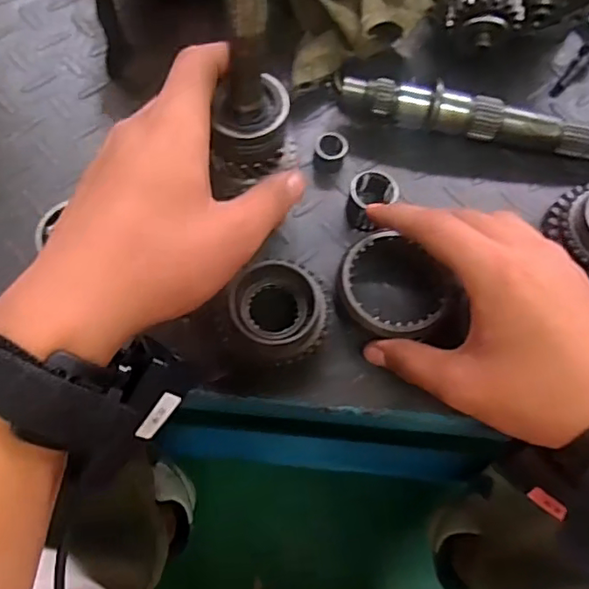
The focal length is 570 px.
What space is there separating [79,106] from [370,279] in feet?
0.78

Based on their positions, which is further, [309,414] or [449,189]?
[449,189]

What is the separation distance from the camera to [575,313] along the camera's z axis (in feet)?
0.86

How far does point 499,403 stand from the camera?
27.3 centimetres

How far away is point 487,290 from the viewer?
0.27 meters

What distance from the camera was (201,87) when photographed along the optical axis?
262mm

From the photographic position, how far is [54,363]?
0.20m

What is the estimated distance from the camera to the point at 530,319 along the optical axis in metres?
0.26

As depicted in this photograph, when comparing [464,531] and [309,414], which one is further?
[464,531]

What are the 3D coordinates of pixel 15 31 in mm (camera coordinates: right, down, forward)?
(-203, -192, 417)

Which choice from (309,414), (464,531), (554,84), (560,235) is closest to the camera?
(309,414)

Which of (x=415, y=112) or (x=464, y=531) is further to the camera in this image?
(x=464, y=531)

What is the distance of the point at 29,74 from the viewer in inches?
16.08

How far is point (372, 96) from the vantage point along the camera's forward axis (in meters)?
0.39

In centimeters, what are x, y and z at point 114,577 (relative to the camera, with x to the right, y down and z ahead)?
(-13.9, 21.8, 43.0)

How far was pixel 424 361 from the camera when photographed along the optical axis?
30.4 centimetres

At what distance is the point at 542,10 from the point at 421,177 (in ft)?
0.44

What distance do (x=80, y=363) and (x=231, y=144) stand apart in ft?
0.51

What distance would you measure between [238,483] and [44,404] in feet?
2.52

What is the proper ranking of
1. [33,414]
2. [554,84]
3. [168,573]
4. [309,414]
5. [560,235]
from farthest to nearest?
1. [168,573]
2. [554,84]
3. [560,235]
4. [309,414]
5. [33,414]

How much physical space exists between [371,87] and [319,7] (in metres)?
0.07

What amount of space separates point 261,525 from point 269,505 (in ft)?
0.11

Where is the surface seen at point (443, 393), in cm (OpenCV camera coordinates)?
(7.6, 5.1, 29.3)
